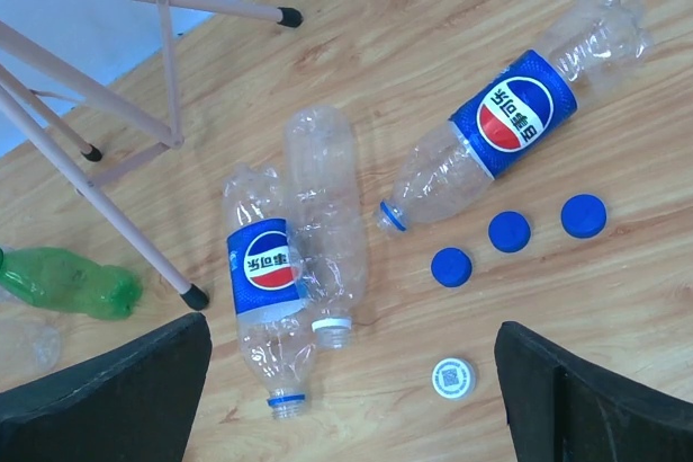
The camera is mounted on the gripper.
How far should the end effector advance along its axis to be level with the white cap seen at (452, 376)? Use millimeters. 82 millimeters.
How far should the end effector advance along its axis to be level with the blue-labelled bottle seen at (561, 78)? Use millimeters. 231 millimeters.
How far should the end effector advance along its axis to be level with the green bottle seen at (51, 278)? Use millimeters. 200 millimeters.
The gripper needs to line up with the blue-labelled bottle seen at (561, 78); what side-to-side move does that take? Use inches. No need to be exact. 5 inches to the right.
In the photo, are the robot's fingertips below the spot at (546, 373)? No.
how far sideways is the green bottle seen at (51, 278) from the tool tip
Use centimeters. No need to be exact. 30 centimeters to the left.
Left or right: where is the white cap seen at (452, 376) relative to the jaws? Right.
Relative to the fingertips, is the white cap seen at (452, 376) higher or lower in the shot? Lower.
